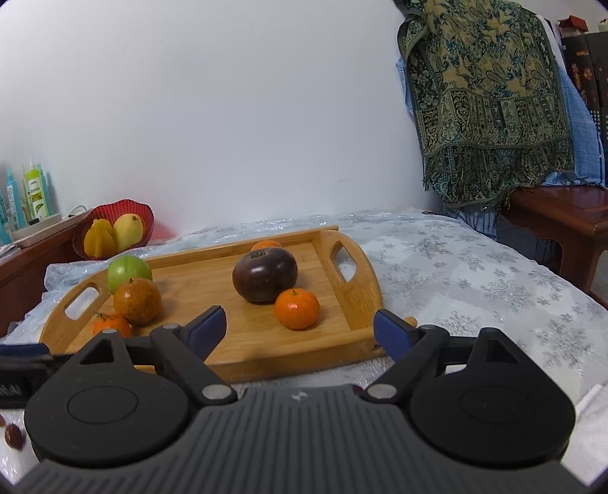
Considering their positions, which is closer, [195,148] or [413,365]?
[413,365]

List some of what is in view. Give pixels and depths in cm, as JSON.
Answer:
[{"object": "small mandarin", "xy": [297, 309], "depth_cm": 22.3}, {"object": "dark fruit", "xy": [265, 274], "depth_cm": 26.1}]

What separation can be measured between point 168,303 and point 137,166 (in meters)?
0.55

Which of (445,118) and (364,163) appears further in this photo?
(364,163)

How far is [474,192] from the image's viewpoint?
0.59 m

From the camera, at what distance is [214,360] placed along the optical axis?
0.588 ft

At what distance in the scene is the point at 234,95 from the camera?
2.069 feet

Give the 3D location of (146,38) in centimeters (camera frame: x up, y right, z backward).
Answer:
(57.5, -43.6, -54.5)

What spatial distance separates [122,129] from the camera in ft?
2.06

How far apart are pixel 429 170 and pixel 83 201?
0.98m

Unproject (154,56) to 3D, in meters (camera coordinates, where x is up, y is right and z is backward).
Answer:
(0.511, -0.401, -0.568)

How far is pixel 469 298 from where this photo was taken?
9.60 inches

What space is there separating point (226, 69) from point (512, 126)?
2.497 ft

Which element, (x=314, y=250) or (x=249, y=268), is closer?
(x=249, y=268)

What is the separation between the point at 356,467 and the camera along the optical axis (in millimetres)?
36

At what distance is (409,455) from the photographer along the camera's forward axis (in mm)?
37

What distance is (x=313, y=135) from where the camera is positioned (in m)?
0.68

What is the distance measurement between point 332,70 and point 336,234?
50.5cm
